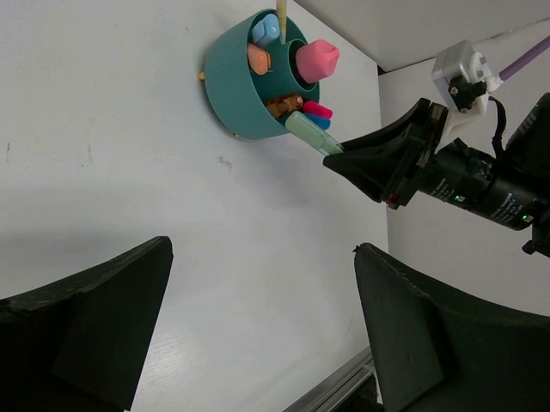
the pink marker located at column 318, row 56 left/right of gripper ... Right.
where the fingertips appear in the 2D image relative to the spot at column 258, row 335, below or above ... Above.
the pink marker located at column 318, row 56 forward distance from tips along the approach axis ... 29 centimeters.
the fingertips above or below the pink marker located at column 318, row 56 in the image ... Below.
